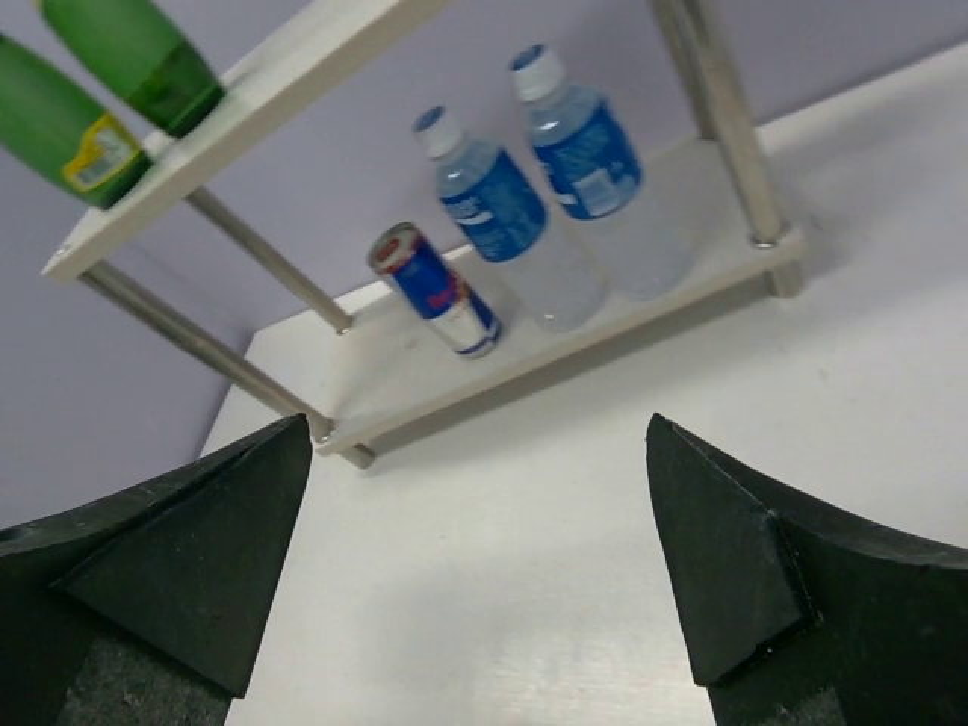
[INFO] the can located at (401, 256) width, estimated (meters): 0.05
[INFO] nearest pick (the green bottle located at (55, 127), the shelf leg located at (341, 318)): green bottle
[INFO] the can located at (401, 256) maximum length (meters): 0.14
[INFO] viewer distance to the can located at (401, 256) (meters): 0.47
